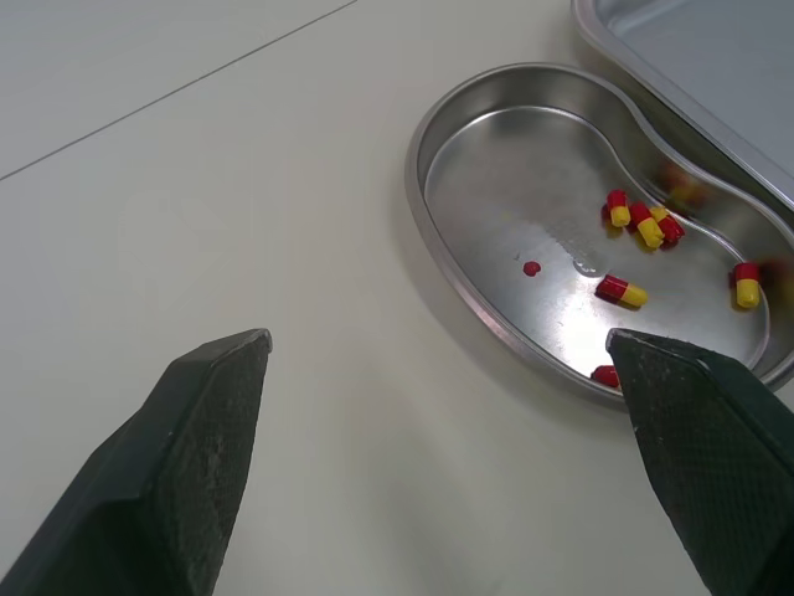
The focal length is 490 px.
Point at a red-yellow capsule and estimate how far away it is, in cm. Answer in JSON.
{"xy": [746, 272], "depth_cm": 19.5}
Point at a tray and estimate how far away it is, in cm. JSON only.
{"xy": [516, 158], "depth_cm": 24.0}
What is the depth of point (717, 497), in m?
0.07
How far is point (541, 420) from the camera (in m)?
0.18
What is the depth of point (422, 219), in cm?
20.4
